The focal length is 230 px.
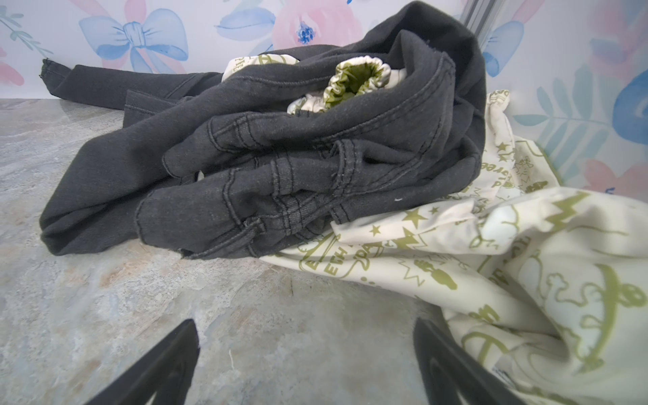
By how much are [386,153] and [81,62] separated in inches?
19.01

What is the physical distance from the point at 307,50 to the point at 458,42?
0.206 metres

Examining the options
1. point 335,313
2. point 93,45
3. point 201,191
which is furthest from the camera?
point 93,45

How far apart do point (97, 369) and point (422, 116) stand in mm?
258

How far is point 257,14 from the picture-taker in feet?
1.091

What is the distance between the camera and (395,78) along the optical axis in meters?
0.156

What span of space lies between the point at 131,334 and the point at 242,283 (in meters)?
0.079

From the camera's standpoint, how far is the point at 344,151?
0.423 ft

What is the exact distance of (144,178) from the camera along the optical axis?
0.636 ft

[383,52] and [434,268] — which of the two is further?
[383,52]

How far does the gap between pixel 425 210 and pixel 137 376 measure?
0.158 meters

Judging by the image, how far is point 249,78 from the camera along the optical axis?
0.154 m

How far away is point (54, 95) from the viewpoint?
0.323 meters

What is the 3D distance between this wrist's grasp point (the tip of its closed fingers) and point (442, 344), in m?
0.050

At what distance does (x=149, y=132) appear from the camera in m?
0.175

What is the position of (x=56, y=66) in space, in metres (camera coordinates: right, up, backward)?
(-0.375, 0.192, -0.340)

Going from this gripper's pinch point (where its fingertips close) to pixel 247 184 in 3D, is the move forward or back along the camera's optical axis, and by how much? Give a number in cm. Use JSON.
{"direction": "forward", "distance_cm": 2.6}

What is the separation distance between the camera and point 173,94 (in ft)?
1.031

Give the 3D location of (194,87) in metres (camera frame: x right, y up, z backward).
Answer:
(-0.163, 0.155, -0.328)

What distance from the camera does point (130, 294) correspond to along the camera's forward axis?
175mm

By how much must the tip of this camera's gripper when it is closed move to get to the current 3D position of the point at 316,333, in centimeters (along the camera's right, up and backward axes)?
(0.8, -3.8, -7.0)

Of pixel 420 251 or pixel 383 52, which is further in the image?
pixel 383 52

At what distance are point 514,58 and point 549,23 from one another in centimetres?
4.3

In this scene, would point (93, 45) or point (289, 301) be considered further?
point (93, 45)

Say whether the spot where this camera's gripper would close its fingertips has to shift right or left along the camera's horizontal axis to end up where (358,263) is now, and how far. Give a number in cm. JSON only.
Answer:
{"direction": "right", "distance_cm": 3.5}

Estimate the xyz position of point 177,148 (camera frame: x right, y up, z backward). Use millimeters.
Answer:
(-96, 38, -169)

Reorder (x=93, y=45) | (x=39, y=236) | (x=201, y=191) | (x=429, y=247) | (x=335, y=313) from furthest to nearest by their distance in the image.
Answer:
(x=93, y=45) → (x=39, y=236) → (x=335, y=313) → (x=429, y=247) → (x=201, y=191)
